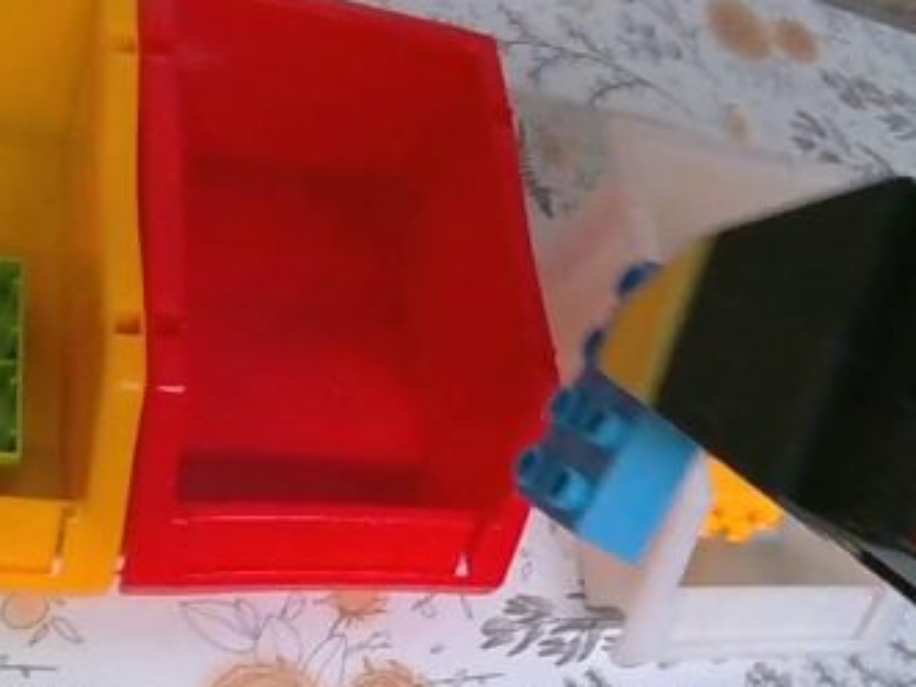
Q: Scanning this image right to left, as in Arabic, would you reach the white bin @ (738, 616) before or after the centre?
A: Before.
Q: Where should a robot be, right or left of the white bin @ (738, 616), to push it away from the side edge of the picture it's nearest?
A: Right.
